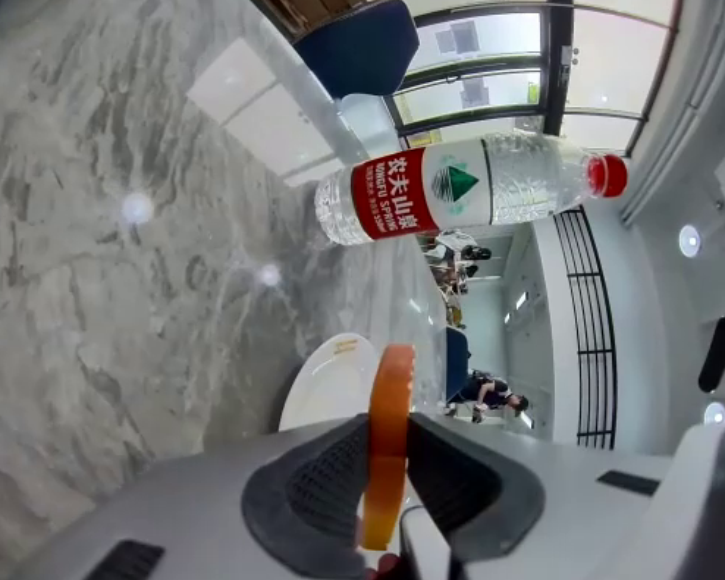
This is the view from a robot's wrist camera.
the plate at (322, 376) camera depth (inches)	6.3
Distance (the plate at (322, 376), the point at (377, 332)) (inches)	4.7
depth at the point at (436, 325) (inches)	25.3
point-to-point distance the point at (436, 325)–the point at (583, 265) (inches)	187.9
